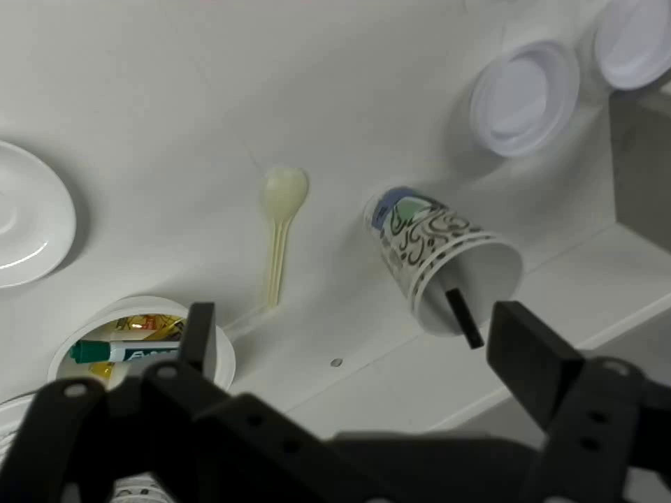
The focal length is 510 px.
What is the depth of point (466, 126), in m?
0.434
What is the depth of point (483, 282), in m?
0.395
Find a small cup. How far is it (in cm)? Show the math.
Position in the image: (443, 256)
Edges: (395, 277), (484, 230)
Apparent size = sqrt((484 - 395)**2 + (277 - 230)**2) = 101 px
Physical size ~ 7.3 cm
Depth = focal length * physical size / apparent size = 510 * 7.3 / 101 = 36.9 cm
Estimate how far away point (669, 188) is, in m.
0.464
